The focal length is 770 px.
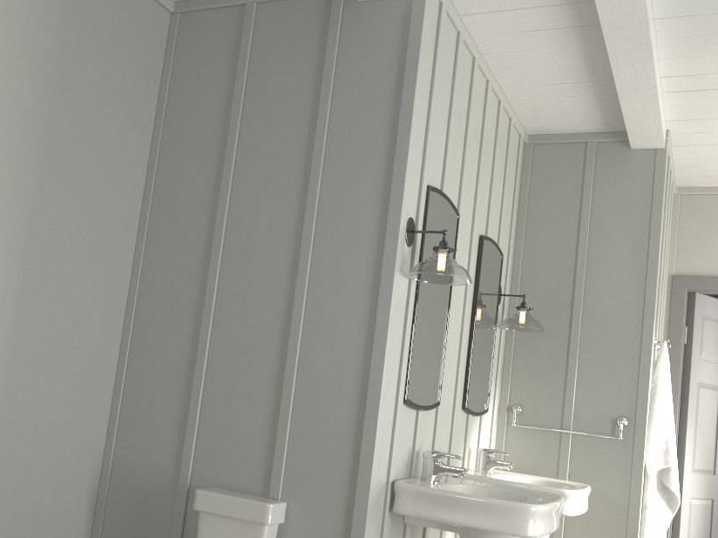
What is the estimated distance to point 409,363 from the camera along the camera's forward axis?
113 inches

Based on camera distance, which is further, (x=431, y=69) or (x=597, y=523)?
(x=597, y=523)

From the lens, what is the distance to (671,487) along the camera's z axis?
397 centimetres

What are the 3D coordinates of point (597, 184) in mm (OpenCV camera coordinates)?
(1305, -463, 4282)

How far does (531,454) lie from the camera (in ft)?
13.5

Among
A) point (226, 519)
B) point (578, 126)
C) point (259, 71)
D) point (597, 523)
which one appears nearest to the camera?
point (226, 519)

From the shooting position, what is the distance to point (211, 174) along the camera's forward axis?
3141 mm

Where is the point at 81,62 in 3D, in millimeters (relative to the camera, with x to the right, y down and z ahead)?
(-1046, -779, 2919)

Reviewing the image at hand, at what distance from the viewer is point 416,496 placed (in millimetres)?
2696

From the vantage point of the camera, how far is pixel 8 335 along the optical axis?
2635 millimetres

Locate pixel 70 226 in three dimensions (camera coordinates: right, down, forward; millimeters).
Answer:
(-1088, -159, 2886)

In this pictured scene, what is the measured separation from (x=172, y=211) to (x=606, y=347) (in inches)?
92.8

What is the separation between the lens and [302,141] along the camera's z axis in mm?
2995

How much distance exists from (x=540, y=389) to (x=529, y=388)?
61 millimetres

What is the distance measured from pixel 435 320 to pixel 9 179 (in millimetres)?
1666

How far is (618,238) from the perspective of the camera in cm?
418

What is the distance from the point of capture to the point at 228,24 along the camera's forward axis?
10.7ft

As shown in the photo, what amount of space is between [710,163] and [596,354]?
56.1 inches

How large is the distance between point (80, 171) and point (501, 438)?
102 inches

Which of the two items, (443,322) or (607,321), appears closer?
(443,322)

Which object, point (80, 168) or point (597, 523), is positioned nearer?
point (80, 168)

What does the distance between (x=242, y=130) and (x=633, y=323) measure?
2286 millimetres

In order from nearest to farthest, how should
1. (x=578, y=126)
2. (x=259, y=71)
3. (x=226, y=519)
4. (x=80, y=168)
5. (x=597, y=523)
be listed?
(x=226, y=519), (x=80, y=168), (x=259, y=71), (x=597, y=523), (x=578, y=126)
